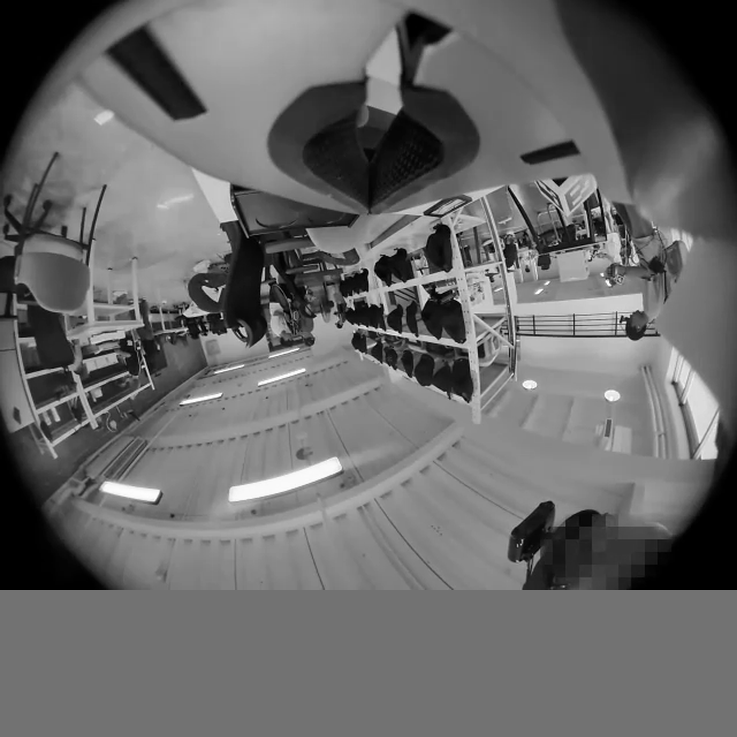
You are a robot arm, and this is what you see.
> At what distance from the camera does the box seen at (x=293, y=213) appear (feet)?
1.0 feet.
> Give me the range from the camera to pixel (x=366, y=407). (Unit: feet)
8.6 feet.
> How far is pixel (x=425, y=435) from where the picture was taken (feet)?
5.7 feet.
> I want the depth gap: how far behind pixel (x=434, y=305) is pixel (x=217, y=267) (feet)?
4.0 feet.
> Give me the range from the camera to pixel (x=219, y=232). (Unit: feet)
4.9 feet.
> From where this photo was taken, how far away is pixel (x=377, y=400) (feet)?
9.1 feet.
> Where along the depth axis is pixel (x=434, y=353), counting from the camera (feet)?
4.4 feet.
